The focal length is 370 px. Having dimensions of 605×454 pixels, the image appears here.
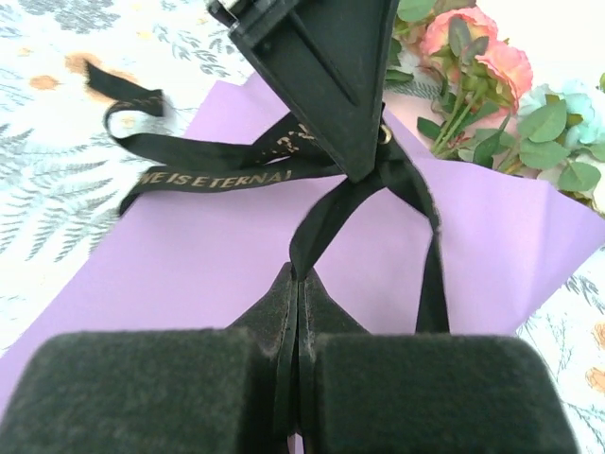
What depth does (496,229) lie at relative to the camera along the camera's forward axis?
0.846ft

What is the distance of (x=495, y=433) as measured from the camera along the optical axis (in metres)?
0.029

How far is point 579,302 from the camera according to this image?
301 millimetres

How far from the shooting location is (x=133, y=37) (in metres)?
0.368

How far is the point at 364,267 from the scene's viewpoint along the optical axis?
9.55 inches

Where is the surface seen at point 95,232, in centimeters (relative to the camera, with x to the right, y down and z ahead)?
(-14.9, 0.5, 26.3)

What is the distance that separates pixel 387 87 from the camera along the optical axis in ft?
1.276

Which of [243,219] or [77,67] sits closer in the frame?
[243,219]

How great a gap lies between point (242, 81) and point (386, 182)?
0.234m

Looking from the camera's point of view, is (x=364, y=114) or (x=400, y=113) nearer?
(x=364, y=114)

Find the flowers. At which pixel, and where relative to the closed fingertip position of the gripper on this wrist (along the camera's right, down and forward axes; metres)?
(473,61), offset (0.163, -0.176, 0.203)

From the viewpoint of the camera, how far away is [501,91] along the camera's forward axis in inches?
13.40

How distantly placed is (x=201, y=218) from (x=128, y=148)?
0.107m

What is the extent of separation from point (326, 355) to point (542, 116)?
0.384 m

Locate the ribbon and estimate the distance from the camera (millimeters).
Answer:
(227, 175), 237 millimeters

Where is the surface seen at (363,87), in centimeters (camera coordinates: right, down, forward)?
(2.6, -6.0, 16.2)

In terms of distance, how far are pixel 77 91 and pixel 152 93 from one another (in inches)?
2.47

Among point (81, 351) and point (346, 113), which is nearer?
point (81, 351)

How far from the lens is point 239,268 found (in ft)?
0.782
